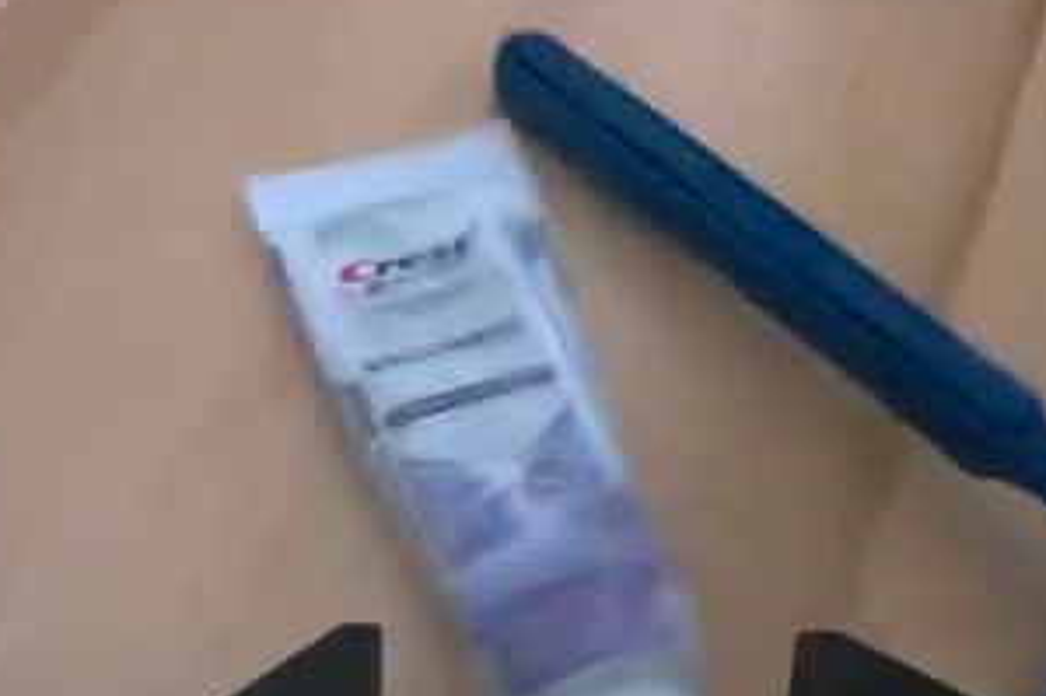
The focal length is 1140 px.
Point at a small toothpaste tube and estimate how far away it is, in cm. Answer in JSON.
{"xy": [407, 236], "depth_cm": 13.8}
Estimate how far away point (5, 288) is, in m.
0.139
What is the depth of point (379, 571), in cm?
12.9
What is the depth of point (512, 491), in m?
0.116
